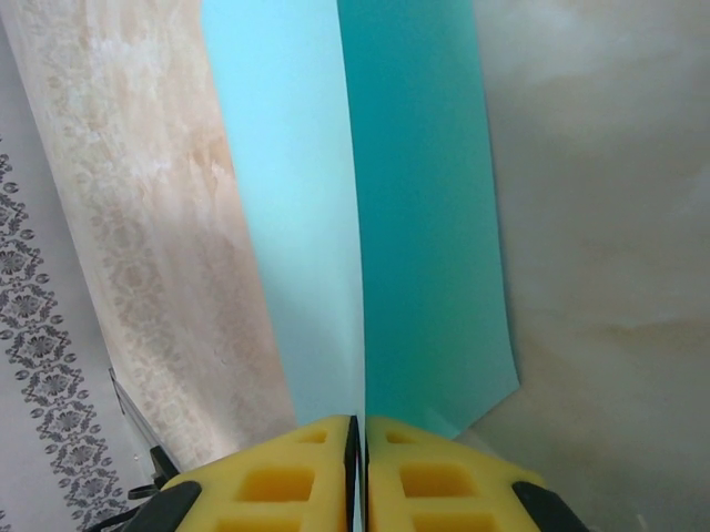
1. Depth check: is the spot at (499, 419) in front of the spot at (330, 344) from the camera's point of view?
yes
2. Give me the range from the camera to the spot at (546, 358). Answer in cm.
8.0 centimeters
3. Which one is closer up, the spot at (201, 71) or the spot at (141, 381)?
the spot at (201, 71)
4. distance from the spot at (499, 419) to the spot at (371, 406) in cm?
3.3 centimeters
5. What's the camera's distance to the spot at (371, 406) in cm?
11.2 centimeters
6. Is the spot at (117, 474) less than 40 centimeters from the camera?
no
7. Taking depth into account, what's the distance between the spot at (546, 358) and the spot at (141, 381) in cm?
45.9 centimeters
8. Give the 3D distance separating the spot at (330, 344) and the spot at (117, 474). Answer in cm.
70.9 centimeters
